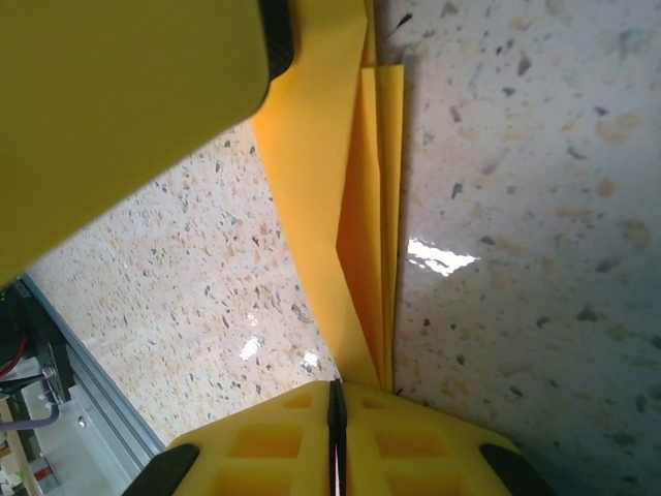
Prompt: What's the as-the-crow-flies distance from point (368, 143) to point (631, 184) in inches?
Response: 1.5 inches

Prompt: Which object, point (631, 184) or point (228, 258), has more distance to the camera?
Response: point (228, 258)

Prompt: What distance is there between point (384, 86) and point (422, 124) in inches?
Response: 0.3 inches

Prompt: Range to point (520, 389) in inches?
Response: 2.5 inches

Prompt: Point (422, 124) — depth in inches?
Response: 2.5 inches

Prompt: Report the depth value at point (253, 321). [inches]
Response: 4.5 inches

